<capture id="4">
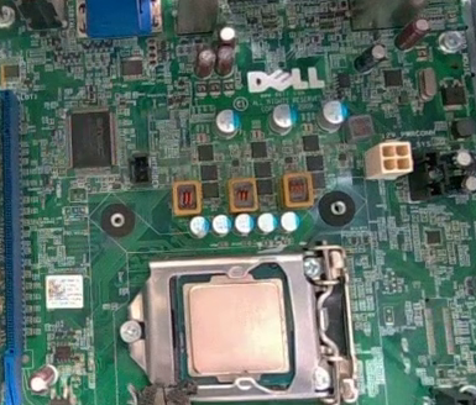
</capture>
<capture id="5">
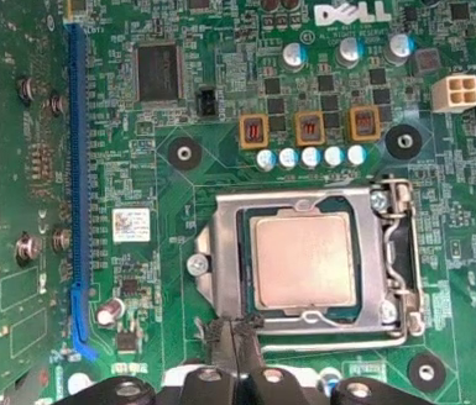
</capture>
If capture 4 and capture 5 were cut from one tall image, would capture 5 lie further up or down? Down
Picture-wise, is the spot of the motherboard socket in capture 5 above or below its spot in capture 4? Above
